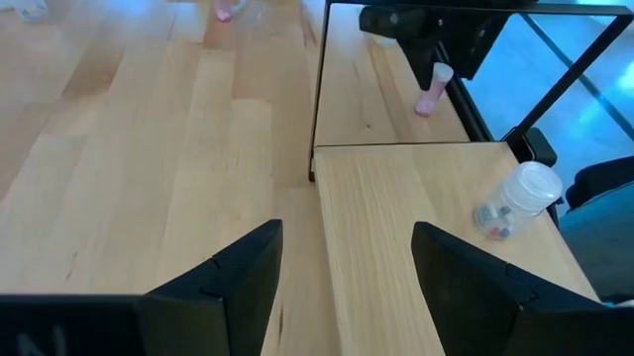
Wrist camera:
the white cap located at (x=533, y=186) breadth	3.4cm
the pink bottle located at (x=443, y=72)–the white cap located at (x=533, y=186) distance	18.7cm
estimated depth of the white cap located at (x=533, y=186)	21.6cm
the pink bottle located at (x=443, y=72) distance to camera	35.5cm
